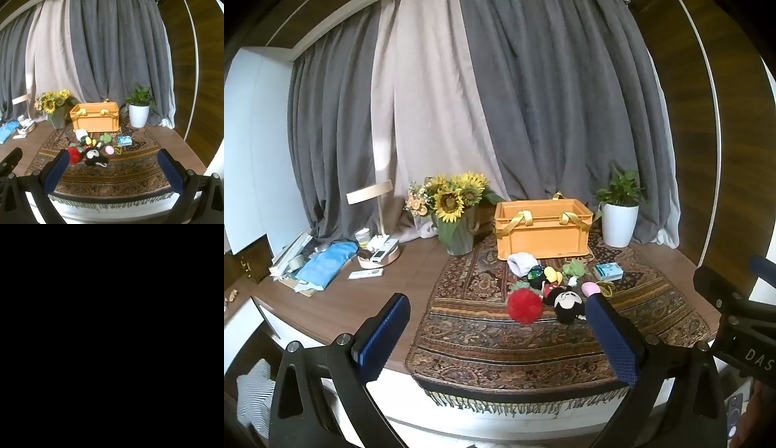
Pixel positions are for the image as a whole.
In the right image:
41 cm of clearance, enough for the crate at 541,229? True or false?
True
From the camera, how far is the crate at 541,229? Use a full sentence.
The crate at 541,229 lies at roughly 61.5 cm from the camera.
